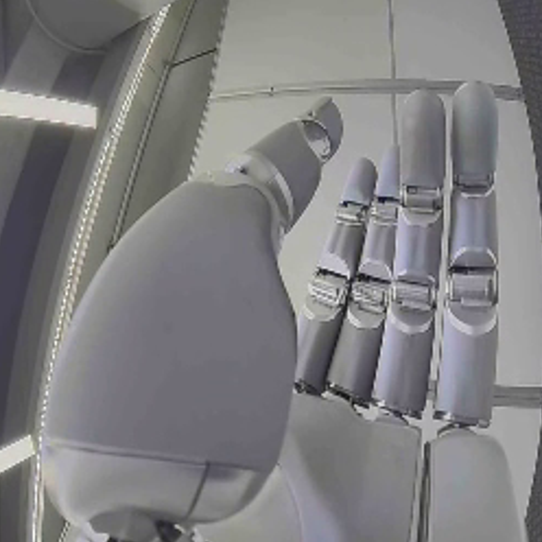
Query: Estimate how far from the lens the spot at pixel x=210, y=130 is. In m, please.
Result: 1.37
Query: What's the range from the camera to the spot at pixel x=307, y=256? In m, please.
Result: 0.99
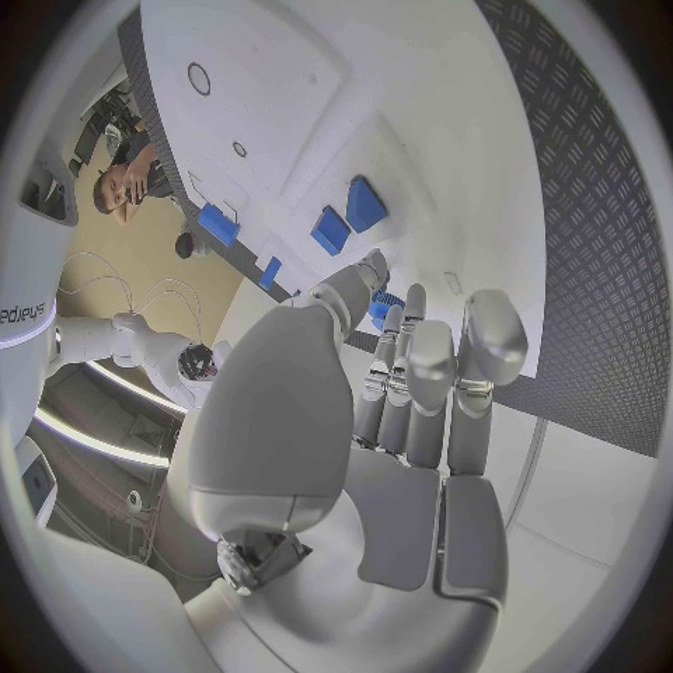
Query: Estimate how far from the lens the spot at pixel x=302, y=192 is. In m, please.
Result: 0.12
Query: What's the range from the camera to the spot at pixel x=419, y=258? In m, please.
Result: 0.12
